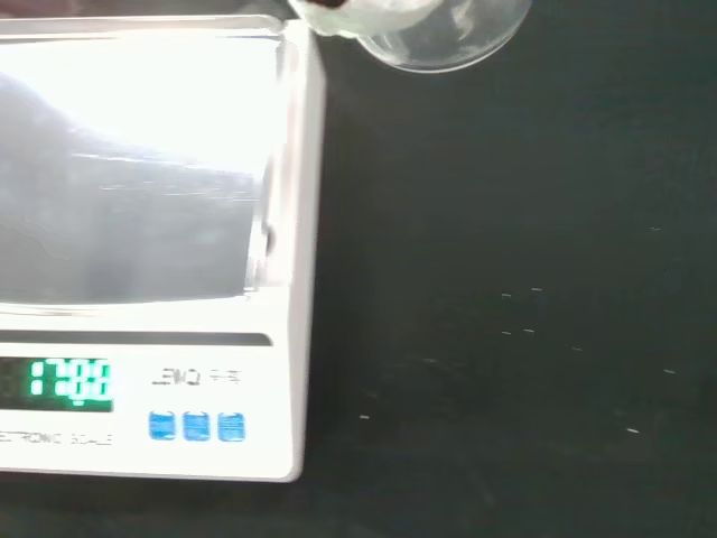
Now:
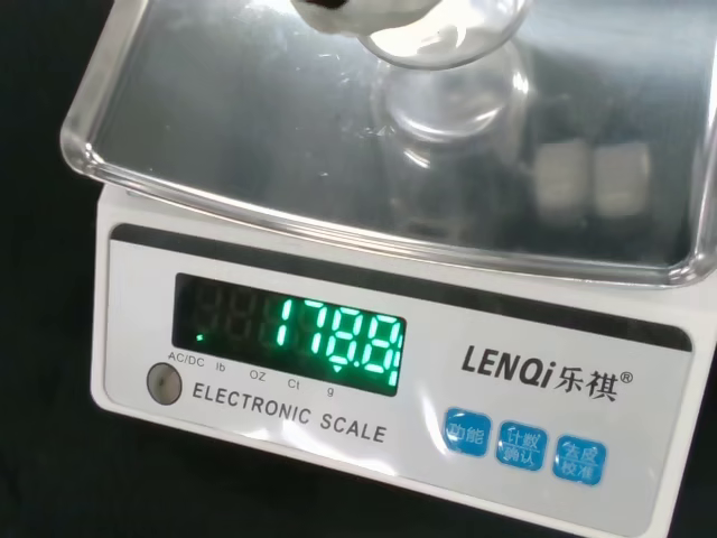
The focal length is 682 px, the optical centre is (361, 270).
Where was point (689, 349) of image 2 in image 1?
[271, 344]
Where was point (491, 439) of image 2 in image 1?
[178, 426]
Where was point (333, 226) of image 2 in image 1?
[46, 307]
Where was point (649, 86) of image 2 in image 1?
[230, 198]
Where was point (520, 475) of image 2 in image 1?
[199, 445]
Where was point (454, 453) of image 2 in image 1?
[157, 440]
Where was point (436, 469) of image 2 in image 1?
[148, 454]
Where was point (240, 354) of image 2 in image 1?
[9, 405]
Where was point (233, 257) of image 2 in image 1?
out of view
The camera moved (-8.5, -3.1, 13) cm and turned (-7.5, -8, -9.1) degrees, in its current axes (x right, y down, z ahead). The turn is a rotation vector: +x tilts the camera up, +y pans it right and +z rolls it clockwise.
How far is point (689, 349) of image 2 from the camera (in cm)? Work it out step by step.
Match in image 1: (271, 344)
Lens distortion: small
Corrected for the turn = (271, 344) rotated by (7.5, 8, 9.1) degrees = (363, 247)
Parallax in x = 363 − 689 = -326 px
Pixels from centre = 363 − 361 = 2 px
Depth = (focal length × move right − pixels from centre × move ahead) ÷ parallax = (682 × (-8.5) − 2 × 13) ÷ (-326) = (-5797 − 26) ÷ (-326) = -5823 ÷ (-326) = 17.9 cm
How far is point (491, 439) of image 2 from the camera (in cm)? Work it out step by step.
Match in image 1: (178, 426)
Lens distortion: small
Corrected for the turn = (178, 426) rotated by (7.5, 8, 9.1) degrees = (265, 310)
Parallax in x = 265 − 491 = -226 px
Pixels from centre = 265 − 361 = -96 px
Depth = (focal length × move right − pixels from centre × move ahead) ÷ parallax = (682 × (-8.5) − (-96) × 13) ÷ (-226) = (-5797 − (-1248)) ÷ (-226) = -4549 ÷ (-226) = 20.1 cm
